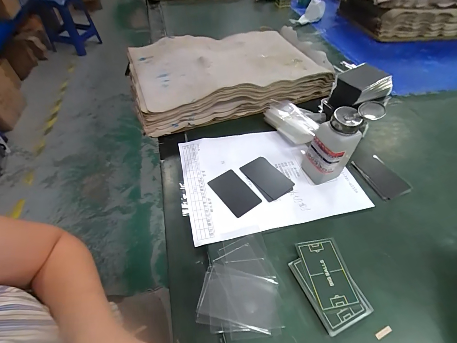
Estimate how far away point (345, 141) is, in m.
0.351
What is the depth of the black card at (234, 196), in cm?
39.2
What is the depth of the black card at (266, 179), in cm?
42.3
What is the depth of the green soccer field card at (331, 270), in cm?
31.0
